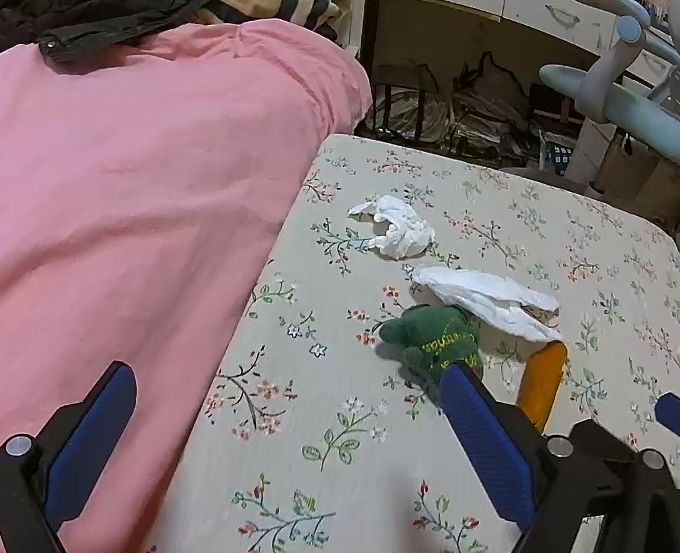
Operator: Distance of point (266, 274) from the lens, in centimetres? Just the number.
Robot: 24.8
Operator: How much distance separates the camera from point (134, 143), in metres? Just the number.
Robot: 0.239
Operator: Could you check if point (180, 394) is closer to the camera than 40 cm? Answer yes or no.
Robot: yes
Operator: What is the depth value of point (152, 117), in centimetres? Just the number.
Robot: 27.9
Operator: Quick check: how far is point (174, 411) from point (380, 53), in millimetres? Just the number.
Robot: 1666
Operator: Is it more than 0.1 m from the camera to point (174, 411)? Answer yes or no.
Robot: yes
